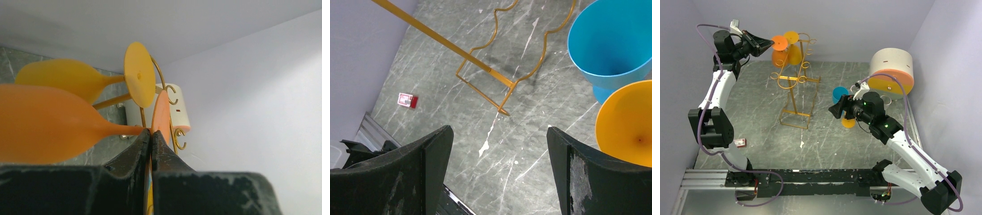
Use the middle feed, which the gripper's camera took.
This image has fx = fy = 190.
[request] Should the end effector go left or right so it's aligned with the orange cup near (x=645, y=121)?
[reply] Right.
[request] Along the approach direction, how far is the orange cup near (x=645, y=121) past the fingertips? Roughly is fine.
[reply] 0.04 meters.
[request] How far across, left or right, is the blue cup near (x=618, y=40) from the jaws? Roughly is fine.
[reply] Right: 0.14 meters.
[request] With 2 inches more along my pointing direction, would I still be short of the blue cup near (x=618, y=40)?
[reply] Yes.
